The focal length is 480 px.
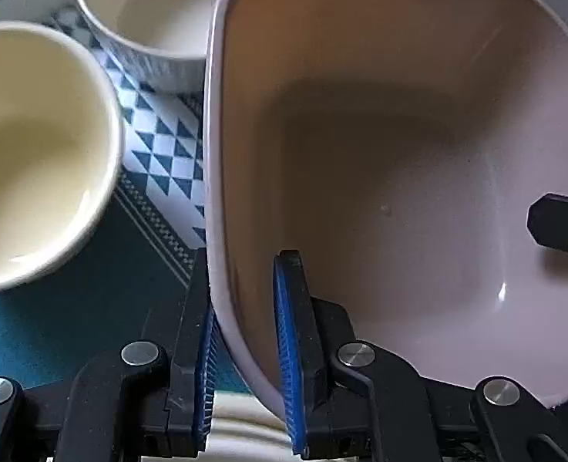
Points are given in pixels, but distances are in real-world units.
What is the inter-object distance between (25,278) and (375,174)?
0.483 ft

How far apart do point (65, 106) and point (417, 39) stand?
0.521ft

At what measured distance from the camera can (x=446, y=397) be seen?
3.06 inches

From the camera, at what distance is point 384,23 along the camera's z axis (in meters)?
0.17

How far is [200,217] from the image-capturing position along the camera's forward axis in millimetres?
234

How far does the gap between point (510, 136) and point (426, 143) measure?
0.04 m

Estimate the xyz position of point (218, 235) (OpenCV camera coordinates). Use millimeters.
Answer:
(-15, 1, 112)

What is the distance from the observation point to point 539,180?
17.9 cm

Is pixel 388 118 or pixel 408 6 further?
pixel 388 118

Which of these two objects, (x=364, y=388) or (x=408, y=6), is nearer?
(x=364, y=388)

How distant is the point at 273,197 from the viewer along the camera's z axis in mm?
195

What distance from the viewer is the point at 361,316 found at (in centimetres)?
18.4

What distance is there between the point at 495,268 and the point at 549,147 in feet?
0.18

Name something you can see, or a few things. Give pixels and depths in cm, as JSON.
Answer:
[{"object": "pink basin", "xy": [411, 166], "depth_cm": 20.4}]

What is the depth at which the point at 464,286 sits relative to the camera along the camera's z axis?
19.0 cm

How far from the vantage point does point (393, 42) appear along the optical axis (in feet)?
0.58

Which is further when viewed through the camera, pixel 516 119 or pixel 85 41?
pixel 85 41

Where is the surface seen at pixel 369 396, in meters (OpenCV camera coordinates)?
(0.015, 0.028, 0.077)
